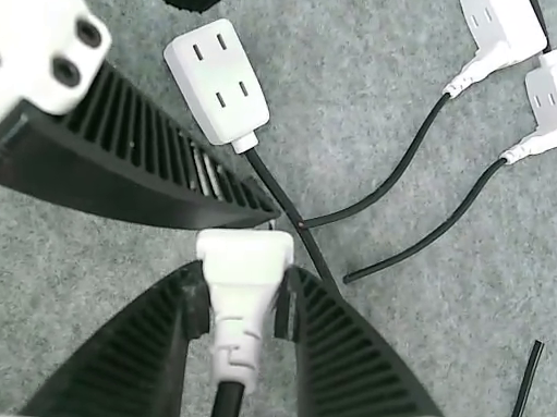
From the two-prong plug near column 241, row 259 to the surface at column 128, row 59 it is 14.1 cm.
The range from the camera to the two-prong plug near column 241, row 259 is 12.7 cm.
Comparing how far the surface at column 65, row 119 and the surface at column 504, row 294 are from the camera, the farther is the surface at column 504, row 294.
